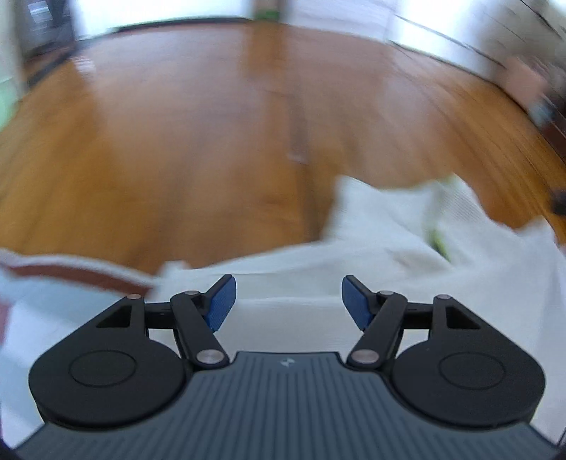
Where in the image do you see the white garment, and how far from the camera (in inches)?
=> (407, 269), 9 inches
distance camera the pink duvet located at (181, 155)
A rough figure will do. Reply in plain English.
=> I can't spot any pink duvet.
